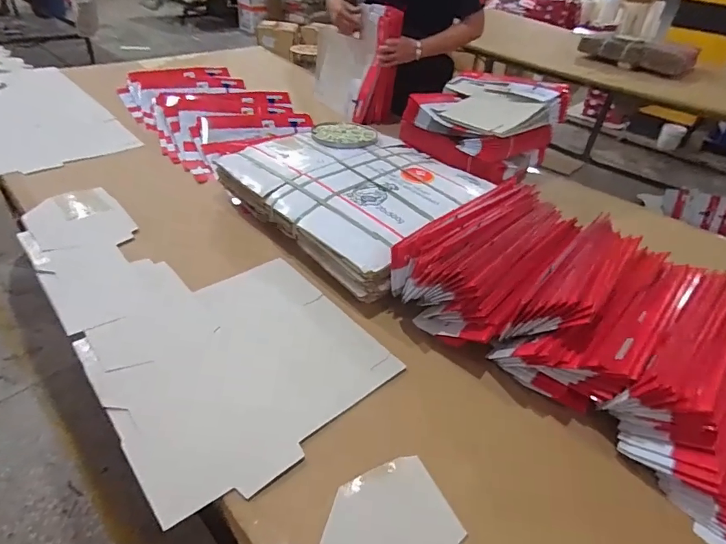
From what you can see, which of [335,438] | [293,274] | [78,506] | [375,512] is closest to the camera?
[375,512]

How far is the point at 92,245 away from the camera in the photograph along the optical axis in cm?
85.0

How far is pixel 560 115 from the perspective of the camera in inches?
46.29

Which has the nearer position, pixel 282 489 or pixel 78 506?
pixel 282 489

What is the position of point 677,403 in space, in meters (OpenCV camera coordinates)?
(0.386, 0.161, 0.543)

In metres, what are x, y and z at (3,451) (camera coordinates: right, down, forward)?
(-0.951, 0.474, 1.166)

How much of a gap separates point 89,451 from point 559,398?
4.002 feet

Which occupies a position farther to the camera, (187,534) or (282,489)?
(187,534)

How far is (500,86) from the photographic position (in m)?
1.273

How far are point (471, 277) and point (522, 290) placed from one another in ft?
0.272

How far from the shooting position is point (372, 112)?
154.4cm

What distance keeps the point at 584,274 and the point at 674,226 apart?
0.498 meters

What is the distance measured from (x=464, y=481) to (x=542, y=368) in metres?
0.218

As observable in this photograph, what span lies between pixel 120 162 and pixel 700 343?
1304mm

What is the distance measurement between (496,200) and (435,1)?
1.020m

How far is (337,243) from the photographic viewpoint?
813 millimetres

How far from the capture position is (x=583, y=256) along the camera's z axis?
725 mm

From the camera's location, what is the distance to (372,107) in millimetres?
1537

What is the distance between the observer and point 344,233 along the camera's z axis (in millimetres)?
812

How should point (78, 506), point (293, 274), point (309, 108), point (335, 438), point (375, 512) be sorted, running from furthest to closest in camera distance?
point (309, 108), point (78, 506), point (293, 274), point (335, 438), point (375, 512)

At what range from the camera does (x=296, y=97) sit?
2036mm

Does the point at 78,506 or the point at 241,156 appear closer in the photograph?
the point at 241,156

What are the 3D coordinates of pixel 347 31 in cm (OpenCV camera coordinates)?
(-5.4, -84.6, 150.4)
